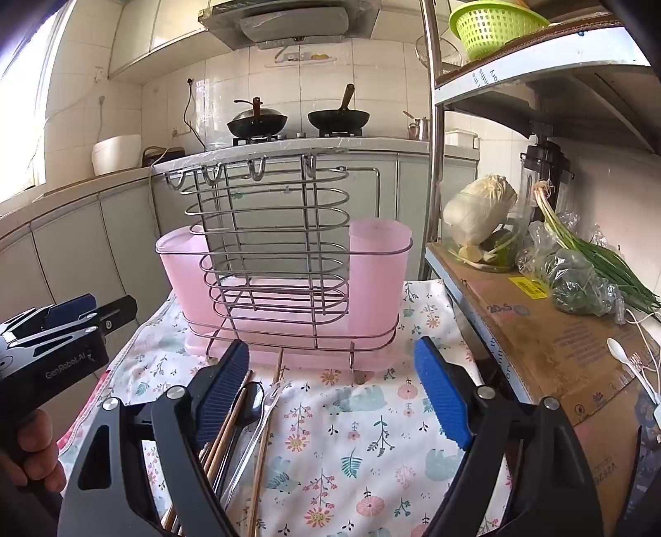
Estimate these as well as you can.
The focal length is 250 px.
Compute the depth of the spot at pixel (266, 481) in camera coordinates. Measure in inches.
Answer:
6.6 inches
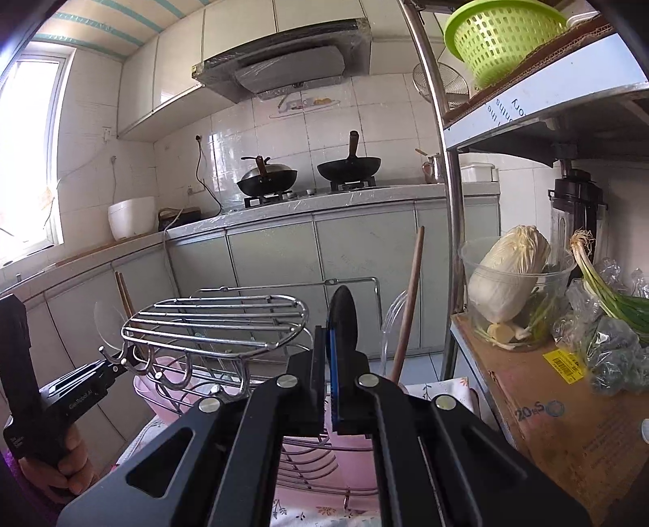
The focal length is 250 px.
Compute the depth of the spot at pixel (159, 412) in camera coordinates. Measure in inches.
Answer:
7.6 inches
